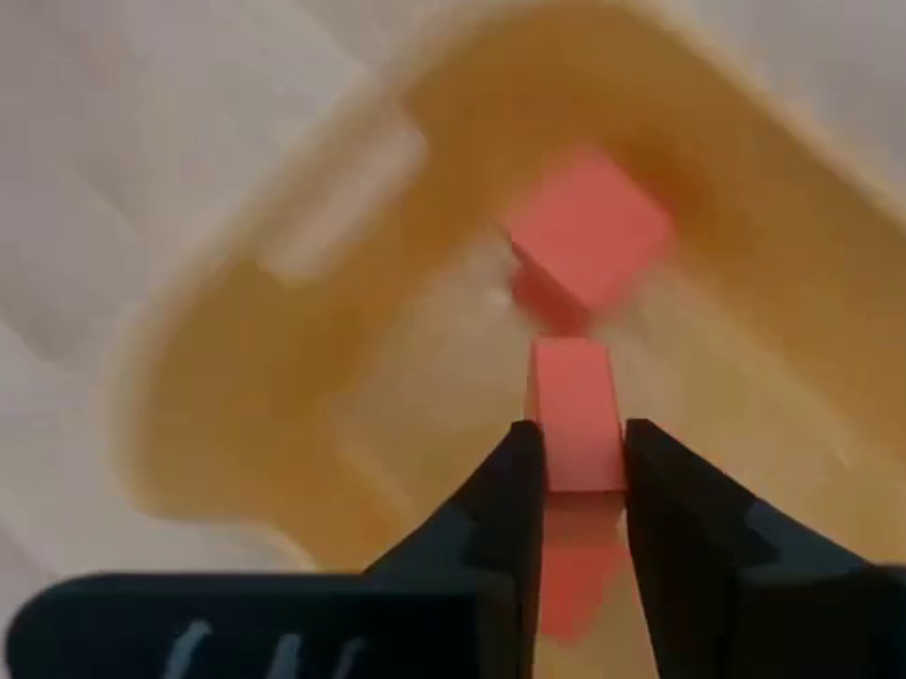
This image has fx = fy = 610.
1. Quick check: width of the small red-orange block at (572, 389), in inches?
0.6 in
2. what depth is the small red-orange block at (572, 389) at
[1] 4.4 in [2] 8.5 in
1
